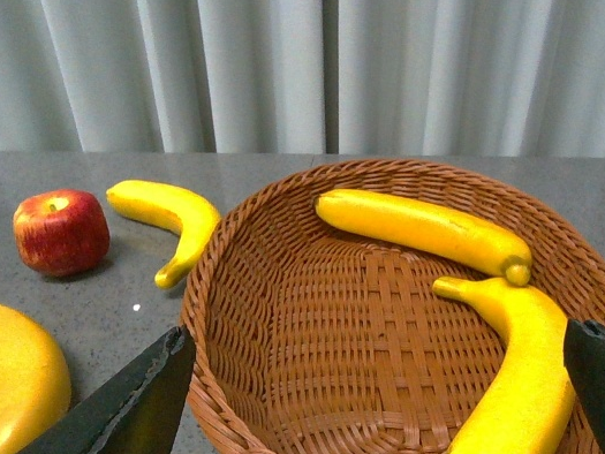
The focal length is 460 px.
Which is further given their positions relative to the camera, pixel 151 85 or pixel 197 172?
pixel 151 85

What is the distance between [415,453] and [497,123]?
529 millimetres

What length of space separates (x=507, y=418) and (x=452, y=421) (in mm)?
49

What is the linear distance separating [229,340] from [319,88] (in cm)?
42.8

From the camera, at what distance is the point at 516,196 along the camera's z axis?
36.5 centimetres

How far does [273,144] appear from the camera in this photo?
0.68m

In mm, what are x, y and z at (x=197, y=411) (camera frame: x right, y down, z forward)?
(-44, 79, 196)

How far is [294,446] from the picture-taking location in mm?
239

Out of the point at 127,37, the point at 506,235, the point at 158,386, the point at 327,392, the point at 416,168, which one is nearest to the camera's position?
the point at 158,386

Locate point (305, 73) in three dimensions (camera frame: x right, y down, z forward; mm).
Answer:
(5, -202, 604)

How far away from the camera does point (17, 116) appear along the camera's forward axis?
2.269ft

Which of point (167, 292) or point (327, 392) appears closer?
point (327, 392)

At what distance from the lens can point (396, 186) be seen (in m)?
0.42

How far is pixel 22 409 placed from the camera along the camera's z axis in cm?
23.0

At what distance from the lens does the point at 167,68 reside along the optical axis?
620mm

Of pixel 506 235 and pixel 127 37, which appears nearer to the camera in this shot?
pixel 506 235

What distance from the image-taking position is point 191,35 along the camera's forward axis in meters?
0.62

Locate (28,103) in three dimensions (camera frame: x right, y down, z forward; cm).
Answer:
(-39.8, -18.0, 68.7)

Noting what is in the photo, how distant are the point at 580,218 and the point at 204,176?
437mm

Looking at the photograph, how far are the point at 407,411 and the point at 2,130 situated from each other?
70.9cm

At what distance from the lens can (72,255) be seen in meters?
0.38

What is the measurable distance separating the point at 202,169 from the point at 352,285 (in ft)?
1.08

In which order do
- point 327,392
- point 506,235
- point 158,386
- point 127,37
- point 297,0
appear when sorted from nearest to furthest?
point 158,386
point 327,392
point 506,235
point 297,0
point 127,37
